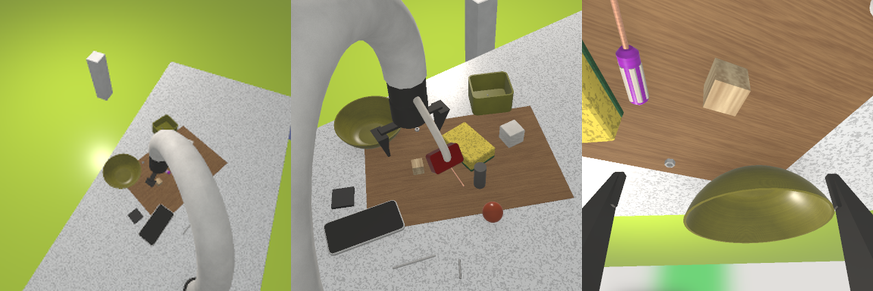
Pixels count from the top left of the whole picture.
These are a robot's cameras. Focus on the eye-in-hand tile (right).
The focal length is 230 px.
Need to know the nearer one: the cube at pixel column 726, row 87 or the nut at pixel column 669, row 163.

It's the cube.

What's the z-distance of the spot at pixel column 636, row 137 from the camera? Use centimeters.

That's 21.4cm.

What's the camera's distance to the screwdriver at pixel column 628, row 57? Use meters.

0.137m, roughly.

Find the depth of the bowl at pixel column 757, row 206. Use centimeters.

32.2cm from the camera.

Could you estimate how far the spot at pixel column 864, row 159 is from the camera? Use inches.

Roughly 10.1in.

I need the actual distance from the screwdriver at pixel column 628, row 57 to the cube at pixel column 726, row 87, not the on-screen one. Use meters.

About 0.061m.

